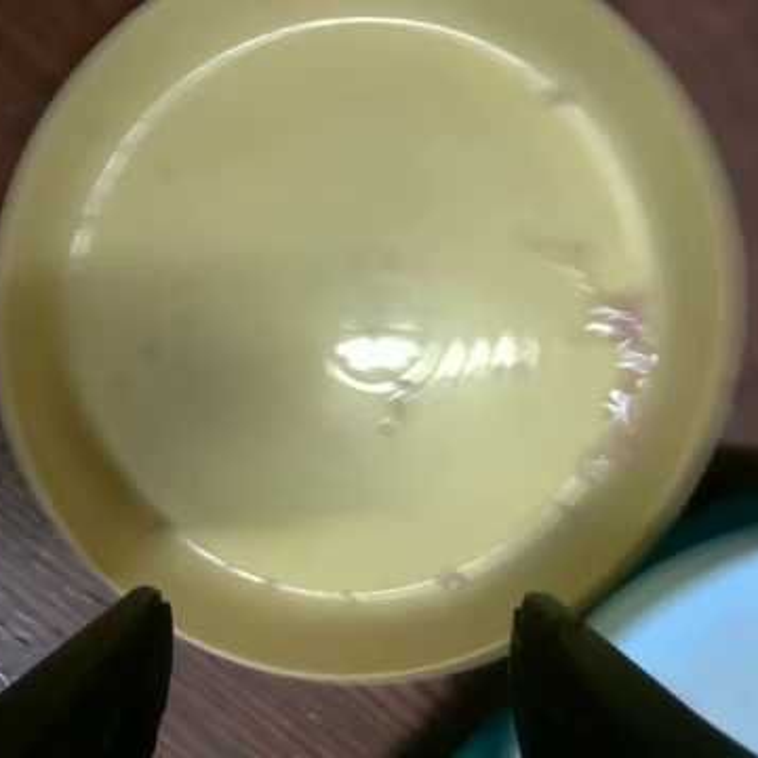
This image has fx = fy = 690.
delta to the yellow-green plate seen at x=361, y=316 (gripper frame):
right 0.5cm, up 0.5cm, forward 10.7cm
